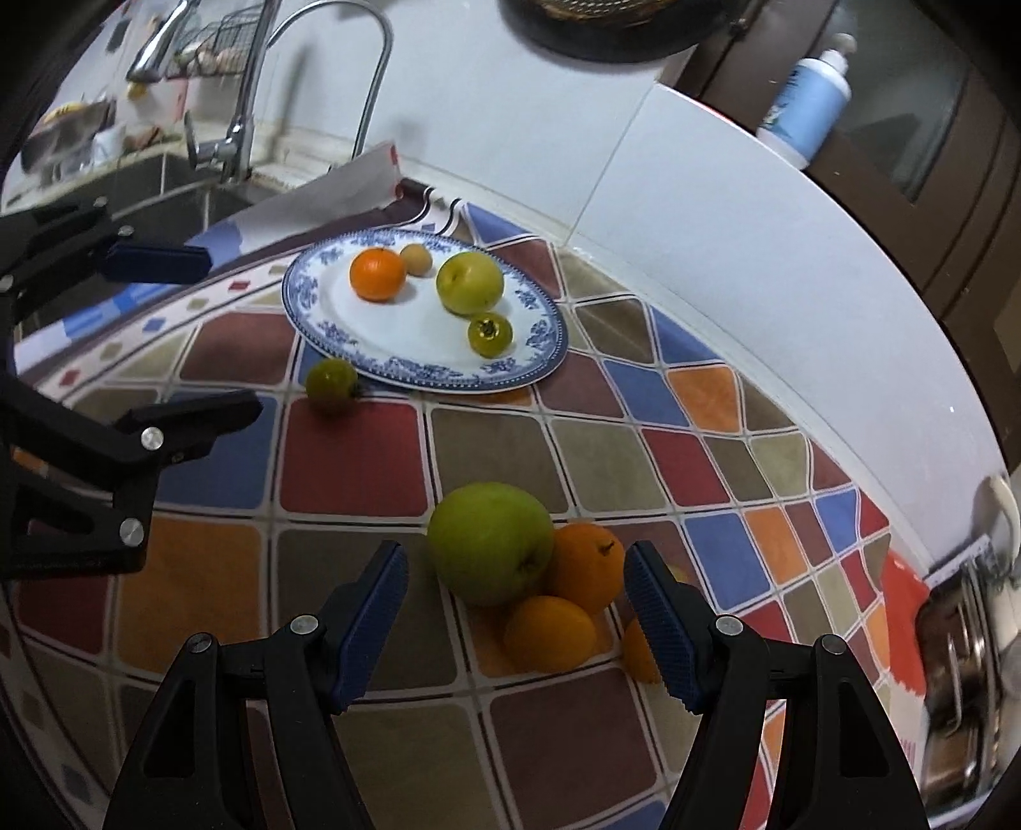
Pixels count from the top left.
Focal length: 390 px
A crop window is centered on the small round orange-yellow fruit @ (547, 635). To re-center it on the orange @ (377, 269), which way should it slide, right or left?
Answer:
left
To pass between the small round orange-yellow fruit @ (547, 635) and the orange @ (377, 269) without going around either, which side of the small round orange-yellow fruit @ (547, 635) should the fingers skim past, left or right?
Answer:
left
